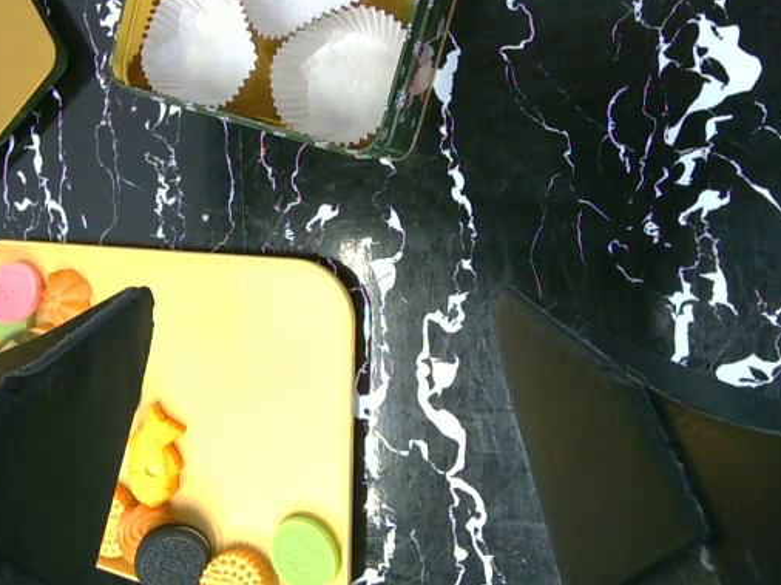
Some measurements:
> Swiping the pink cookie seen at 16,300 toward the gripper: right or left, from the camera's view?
right
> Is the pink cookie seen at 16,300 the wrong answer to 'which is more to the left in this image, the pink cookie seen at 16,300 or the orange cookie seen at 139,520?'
no
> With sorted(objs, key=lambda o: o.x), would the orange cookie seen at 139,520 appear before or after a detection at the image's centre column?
before
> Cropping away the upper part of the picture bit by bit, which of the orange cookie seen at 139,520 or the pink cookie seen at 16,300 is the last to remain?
the orange cookie
